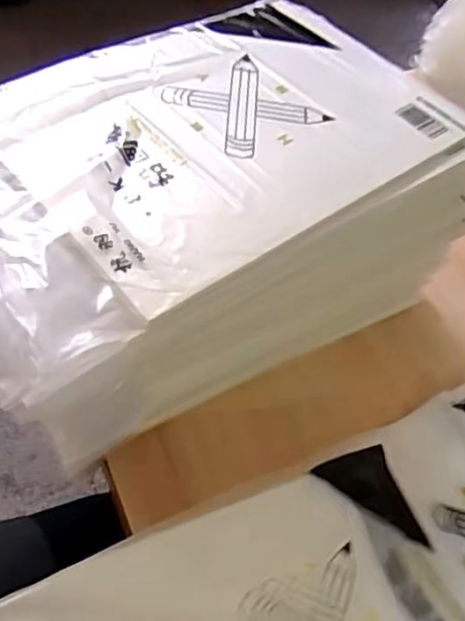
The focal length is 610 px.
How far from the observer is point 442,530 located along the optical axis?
54.0cm

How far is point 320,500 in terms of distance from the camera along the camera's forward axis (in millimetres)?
488

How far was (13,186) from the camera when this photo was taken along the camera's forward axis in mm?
455

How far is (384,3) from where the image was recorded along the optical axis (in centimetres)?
263.1

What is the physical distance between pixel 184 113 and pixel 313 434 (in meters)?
0.32

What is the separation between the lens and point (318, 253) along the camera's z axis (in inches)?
19.35

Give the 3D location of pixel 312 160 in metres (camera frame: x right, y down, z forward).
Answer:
(0.064, -0.119, 0.520)

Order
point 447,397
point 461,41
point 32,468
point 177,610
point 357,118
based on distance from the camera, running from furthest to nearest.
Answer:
point 32,468 → point 461,41 → point 447,397 → point 357,118 → point 177,610

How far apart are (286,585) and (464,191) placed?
1.262 feet

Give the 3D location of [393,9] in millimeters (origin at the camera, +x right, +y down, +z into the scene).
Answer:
(631, -1181, 2640)

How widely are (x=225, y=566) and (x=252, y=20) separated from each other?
0.51 metres

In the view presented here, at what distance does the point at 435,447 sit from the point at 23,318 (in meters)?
0.41

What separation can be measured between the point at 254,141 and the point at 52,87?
0.573 feet

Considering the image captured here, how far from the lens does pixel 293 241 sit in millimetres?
463

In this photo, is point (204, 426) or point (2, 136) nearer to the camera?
point (2, 136)

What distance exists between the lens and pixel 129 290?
410 mm

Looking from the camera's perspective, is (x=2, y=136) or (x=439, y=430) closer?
(x=2, y=136)

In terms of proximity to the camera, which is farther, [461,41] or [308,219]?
[461,41]

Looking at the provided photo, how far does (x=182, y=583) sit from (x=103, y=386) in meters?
0.15

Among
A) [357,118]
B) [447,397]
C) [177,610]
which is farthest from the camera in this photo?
[447,397]

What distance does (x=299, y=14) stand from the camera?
0.65 meters

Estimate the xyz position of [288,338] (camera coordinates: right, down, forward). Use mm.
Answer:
(53, 28, 592)

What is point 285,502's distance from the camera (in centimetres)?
47.7
